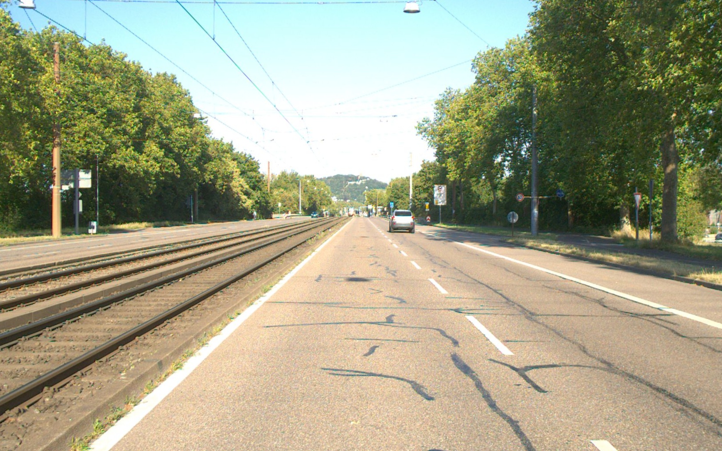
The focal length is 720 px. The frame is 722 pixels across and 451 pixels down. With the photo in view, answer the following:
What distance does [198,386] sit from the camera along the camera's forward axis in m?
6.16

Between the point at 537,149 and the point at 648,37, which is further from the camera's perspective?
the point at 537,149

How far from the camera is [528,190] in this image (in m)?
59.6

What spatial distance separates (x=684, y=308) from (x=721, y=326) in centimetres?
195

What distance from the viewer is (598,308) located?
11.8m

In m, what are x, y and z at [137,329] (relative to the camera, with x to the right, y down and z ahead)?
(-2.82, 1.25, 9.14)

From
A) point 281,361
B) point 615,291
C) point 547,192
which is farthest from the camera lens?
point 547,192

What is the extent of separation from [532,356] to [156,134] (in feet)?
229

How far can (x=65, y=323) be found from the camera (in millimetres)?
10529

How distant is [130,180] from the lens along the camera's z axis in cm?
7445

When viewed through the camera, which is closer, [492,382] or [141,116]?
[492,382]

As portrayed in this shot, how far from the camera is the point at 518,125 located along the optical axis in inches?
2405

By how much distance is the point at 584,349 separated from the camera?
8.31 m

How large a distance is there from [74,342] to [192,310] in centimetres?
269

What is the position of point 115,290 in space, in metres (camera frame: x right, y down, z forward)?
(-4.92, 1.24, 14.48)

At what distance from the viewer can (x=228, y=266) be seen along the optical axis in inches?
857

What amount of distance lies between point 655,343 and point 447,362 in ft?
9.57

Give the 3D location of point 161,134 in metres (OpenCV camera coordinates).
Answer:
(-20.44, -8.86, 73.43)

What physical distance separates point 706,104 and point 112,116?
5641 centimetres

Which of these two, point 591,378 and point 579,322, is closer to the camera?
point 591,378

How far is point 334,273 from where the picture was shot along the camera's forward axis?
1756 centimetres

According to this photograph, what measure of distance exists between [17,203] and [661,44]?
195 feet

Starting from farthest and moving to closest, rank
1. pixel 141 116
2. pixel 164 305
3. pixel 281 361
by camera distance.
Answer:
pixel 141 116
pixel 164 305
pixel 281 361
